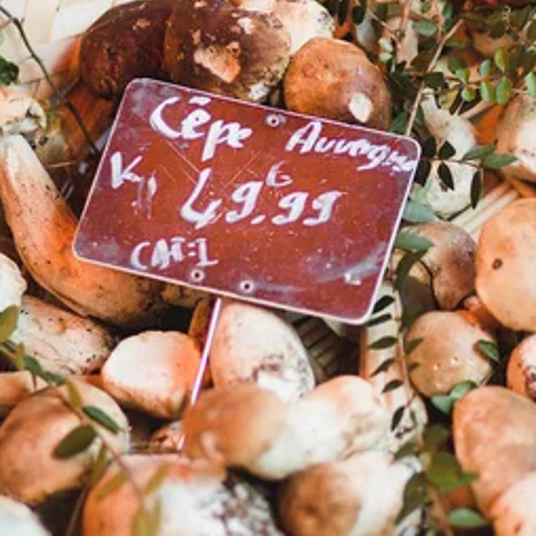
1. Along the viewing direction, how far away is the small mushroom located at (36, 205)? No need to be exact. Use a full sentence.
The estimated depth of the small mushroom located at (36, 205) from the camera is 24 inches.
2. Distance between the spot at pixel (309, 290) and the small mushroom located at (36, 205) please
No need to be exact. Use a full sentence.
The 3D distance between the spot at pixel (309, 290) and the small mushroom located at (36, 205) comes to 4 inches.
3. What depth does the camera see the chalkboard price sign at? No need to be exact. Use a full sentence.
In camera coordinates, the chalkboard price sign has a depth of 23 inches.
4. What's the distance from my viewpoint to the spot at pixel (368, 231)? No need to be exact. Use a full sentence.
The depth of the spot at pixel (368, 231) is 23 inches.
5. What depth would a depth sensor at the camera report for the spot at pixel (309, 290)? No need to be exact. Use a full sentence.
The spot at pixel (309, 290) is at a depth of 23 inches.
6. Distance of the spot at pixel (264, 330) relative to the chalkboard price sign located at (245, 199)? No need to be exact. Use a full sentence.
As the crow flies, the chalkboard price sign located at (245, 199) to the spot at pixel (264, 330) is 2 inches.
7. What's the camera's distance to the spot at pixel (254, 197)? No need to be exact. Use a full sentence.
The depth of the spot at pixel (254, 197) is 23 inches.
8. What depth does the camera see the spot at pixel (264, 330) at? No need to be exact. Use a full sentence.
Looking through the camera, the spot at pixel (264, 330) is about 22 inches away.
